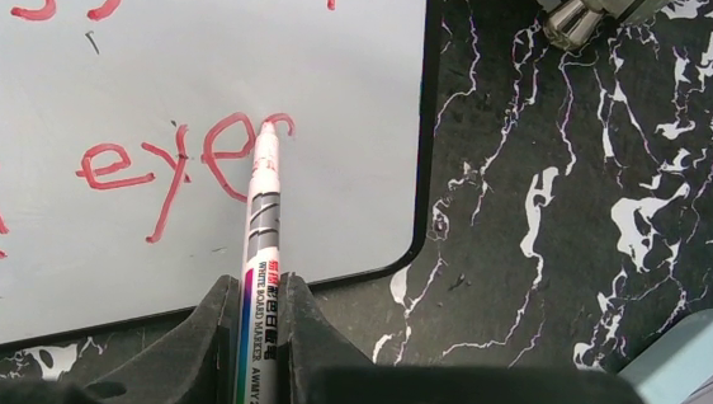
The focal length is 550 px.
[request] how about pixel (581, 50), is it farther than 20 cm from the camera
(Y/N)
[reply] Y.
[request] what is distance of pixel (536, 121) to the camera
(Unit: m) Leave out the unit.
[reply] 0.316
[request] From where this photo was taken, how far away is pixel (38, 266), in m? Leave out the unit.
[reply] 0.198
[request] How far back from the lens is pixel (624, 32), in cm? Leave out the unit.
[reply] 34.0
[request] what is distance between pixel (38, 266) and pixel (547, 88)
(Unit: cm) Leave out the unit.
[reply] 27.4
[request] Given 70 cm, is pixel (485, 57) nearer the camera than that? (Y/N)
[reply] Y.
